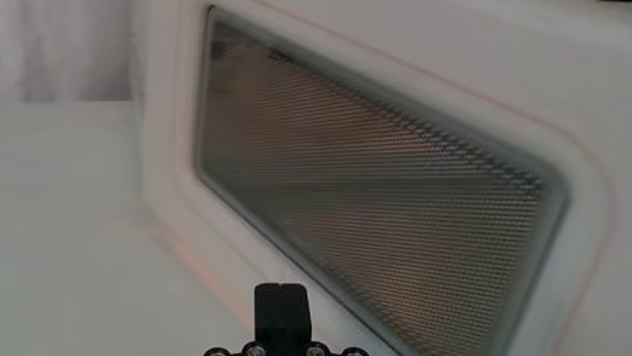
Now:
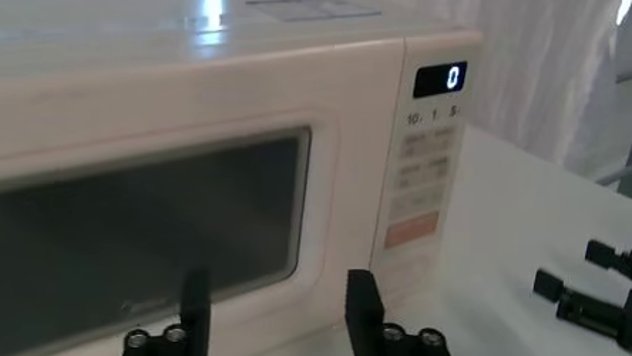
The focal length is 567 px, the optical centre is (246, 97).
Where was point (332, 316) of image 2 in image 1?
hidden
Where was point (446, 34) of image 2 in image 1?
out of view
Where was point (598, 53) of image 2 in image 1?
out of view
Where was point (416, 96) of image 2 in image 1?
out of view
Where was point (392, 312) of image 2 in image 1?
hidden
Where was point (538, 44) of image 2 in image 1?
out of view
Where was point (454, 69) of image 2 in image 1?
out of view
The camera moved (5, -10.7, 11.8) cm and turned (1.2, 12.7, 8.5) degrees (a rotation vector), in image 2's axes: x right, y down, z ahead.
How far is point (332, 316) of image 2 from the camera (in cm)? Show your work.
Same point in image 1: hidden, so can't triangulate
Depth ≈ 45.7 cm
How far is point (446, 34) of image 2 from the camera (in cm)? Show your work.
Same point in image 1: out of view, so can't triangulate
Depth ≈ 40.4 cm
